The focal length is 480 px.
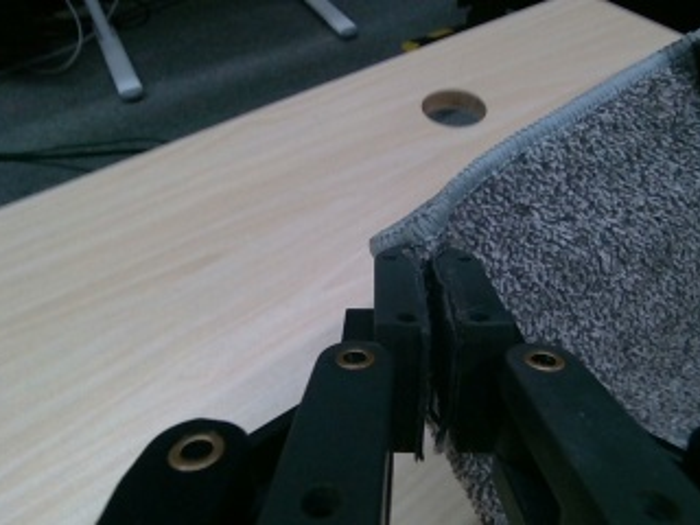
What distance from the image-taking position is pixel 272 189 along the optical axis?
313 millimetres

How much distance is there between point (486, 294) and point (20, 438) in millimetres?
232

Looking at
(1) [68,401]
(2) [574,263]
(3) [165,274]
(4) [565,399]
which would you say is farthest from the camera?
(3) [165,274]

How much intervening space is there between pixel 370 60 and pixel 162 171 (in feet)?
4.709

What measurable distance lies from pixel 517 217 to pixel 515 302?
0.73 inches

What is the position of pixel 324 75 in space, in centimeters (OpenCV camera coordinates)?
(-8.0, -61.2, 155.2)

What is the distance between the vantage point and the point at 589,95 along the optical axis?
4.41 inches

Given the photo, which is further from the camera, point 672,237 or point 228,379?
point 228,379

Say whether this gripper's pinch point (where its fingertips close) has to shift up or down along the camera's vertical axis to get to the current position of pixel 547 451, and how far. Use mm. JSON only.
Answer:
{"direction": "down", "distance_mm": 17}

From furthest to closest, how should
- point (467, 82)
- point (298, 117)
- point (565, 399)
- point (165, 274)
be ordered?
point (467, 82) → point (298, 117) → point (165, 274) → point (565, 399)

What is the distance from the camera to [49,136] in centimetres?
139.0

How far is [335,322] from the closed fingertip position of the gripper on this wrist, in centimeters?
14.3

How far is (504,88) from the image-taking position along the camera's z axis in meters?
0.378

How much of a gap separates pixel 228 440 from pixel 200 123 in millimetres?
1472

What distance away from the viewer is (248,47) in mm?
1681

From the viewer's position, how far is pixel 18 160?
132.9cm

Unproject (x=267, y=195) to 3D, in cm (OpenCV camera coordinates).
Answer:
(-5.2, -4.3, 31.0)

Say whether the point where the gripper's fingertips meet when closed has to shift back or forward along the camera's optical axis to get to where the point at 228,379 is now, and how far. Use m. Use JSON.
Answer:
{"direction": "forward", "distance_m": 0.122}

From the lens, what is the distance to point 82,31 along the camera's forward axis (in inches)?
66.85

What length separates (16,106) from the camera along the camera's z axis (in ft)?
4.869

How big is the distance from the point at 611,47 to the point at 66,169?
4.361ft

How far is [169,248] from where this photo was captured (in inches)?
11.21

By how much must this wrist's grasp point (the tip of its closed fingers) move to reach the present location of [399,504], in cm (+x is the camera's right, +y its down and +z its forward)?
(0.3, 9.4, 8.4)

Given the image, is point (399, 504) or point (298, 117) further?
point (298, 117)

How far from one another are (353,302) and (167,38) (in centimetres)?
180.9

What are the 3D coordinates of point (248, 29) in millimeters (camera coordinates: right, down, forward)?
(-370, -857, 1756)

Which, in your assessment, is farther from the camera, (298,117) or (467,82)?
(467,82)
